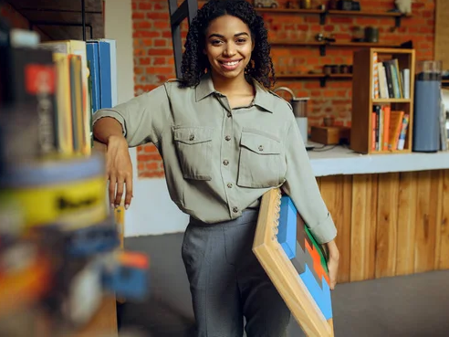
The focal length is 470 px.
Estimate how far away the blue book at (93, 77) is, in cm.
104.7
